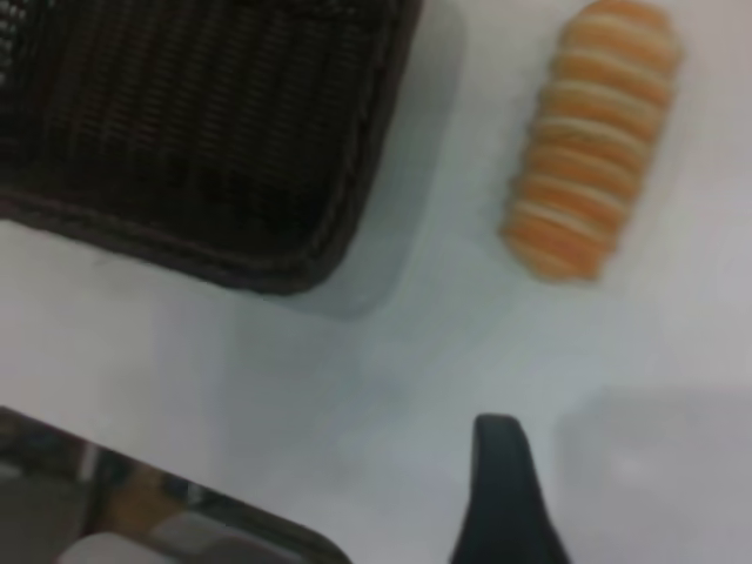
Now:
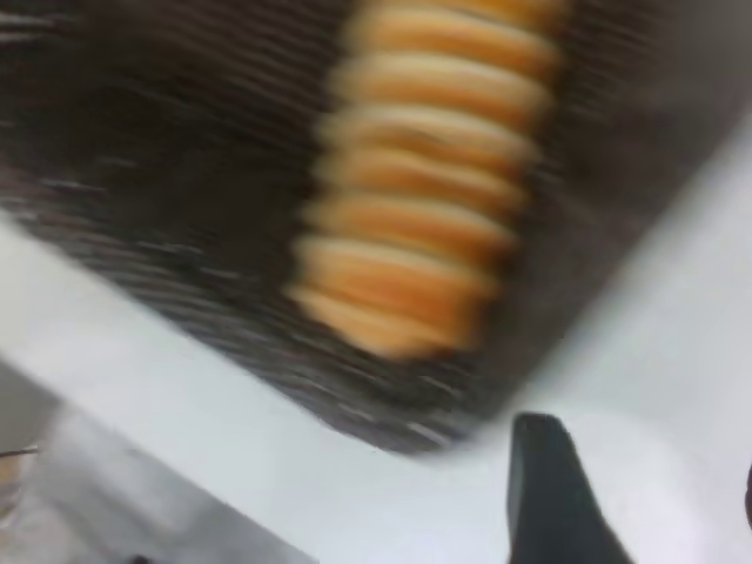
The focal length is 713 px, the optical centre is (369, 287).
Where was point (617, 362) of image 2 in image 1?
[451, 281]
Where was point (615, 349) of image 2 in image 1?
[447, 272]
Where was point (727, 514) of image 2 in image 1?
[558, 374]
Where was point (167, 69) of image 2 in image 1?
[109, 155]
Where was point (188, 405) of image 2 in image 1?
[143, 405]
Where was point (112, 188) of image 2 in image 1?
[67, 196]
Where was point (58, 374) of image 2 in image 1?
[38, 408]
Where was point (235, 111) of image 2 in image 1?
[157, 170]
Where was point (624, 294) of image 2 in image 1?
[443, 232]
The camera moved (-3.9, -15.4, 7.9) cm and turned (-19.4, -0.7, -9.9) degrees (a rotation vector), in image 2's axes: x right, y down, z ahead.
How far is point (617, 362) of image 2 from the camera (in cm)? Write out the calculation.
Same point in image 1: (451, 281)
Lens distortion: small
With the camera's turn undone = (451, 281) rotated by (19.4, 0.7, 9.9) degrees = (487, 47)
Disparity in y = 47 - 362 = -315 px
Pixels from centre = 47 - 287 = -240 px
Depth = (focal length * move down - pixels from centre * move ahead) / disparity = (713 * (-15.4) - (-240) * 7.9) / (-315) = (-10980.2 - (-1896)) / (-315) = -9084.2 / (-315) = 28.8 cm
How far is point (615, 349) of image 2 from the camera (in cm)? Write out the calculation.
Same point in image 1: (447, 272)
Lens distortion: small
With the camera's turn undone = (447, 272) rotated by (19.4, 0.7, 9.9) degrees = (485, 36)
Disparity in y = 36 - 349 = -313 px
Pixels from centre = 36 - 287 = -251 px
Depth = (focal length * move down - pixels from centre * move ahead) / disparity = (713 * (-15.4) - (-251) * 7.9) / (-313) = (-10980.2 - (-1982.9)) / (-313) = -8997.3 / (-313) = 28.7 cm
